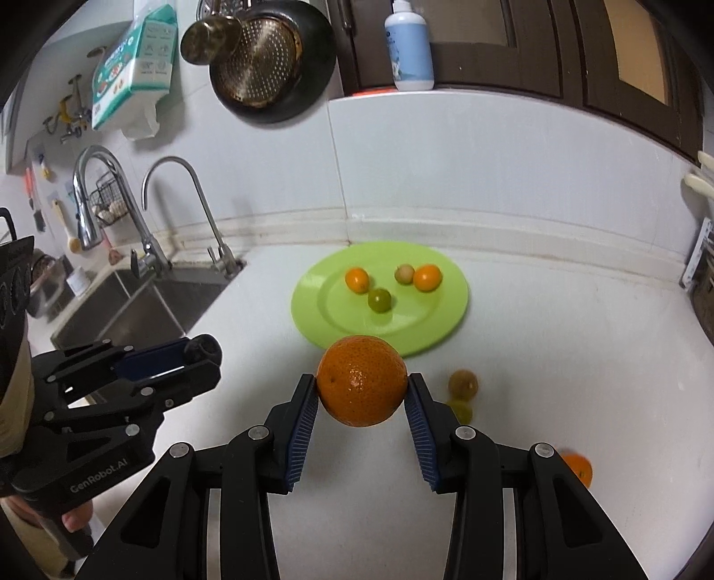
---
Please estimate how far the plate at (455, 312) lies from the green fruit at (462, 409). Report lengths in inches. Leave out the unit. 4.7
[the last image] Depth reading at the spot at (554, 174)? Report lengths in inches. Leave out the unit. 11.6
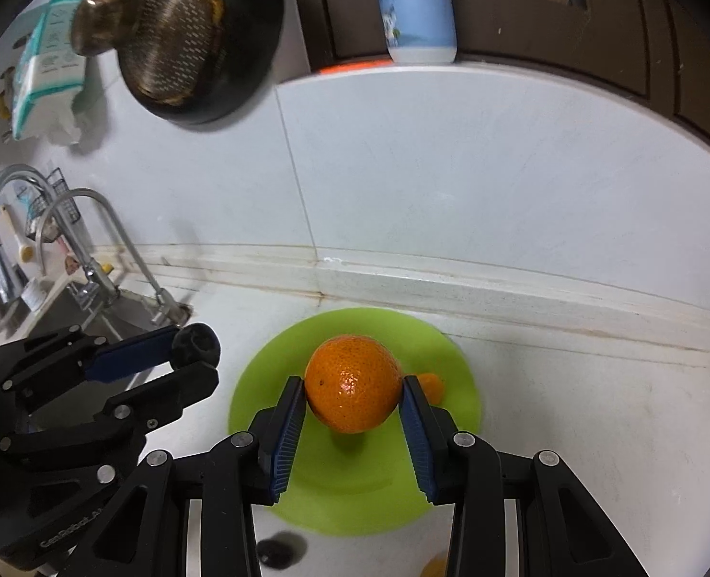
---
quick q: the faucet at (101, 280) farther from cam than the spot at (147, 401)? Yes
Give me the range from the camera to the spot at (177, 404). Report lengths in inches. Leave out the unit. 3.9
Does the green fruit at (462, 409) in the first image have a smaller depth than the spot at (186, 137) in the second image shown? Yes
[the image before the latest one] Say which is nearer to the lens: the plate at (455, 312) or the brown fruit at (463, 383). brown fruit
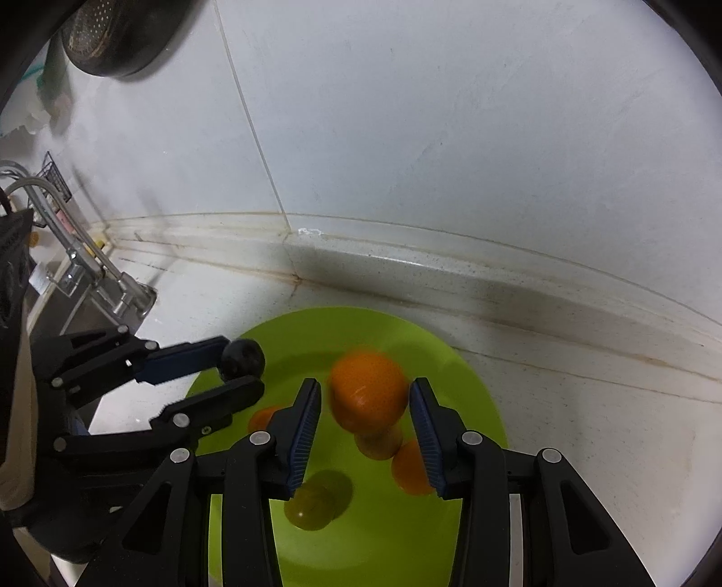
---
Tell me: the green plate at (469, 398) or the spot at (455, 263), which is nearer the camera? green plate at (469, 398)
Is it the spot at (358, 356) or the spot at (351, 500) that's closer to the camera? spot at (358, 356)
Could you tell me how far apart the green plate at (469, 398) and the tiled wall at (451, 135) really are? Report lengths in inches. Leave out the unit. 5.7
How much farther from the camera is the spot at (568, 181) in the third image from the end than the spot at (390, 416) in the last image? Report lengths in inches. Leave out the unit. 7.5
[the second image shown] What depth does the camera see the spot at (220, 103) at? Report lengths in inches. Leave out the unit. 8.6
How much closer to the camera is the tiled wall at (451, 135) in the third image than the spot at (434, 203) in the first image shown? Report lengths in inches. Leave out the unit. 11.1
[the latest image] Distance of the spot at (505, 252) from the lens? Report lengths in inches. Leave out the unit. 6.2
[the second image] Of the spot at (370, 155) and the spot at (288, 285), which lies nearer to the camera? spot at (370, 155)
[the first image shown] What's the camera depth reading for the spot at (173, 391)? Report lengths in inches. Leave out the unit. 4.4
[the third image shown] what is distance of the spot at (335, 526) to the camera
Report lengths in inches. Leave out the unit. 5.0
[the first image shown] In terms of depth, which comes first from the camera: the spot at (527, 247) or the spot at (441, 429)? spot at (441, 429)
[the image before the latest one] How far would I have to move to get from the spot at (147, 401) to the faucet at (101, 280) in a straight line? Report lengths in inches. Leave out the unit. 22.4
